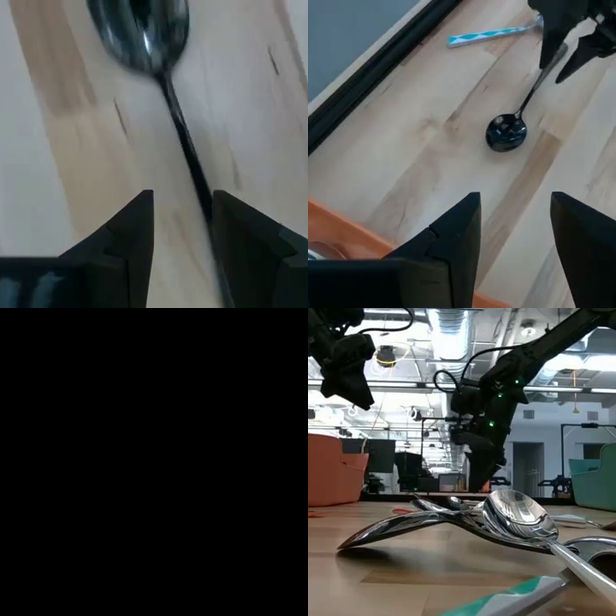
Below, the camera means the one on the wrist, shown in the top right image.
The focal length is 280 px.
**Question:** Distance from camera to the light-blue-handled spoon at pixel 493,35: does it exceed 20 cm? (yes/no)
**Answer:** yes

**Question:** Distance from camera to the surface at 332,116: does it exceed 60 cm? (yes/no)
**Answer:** no

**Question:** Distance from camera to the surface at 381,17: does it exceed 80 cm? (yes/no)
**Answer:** yes

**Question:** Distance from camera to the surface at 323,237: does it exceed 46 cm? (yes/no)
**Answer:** no

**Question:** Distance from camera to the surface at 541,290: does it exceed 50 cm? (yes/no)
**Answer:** no

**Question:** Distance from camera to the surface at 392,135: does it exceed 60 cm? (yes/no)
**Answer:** no

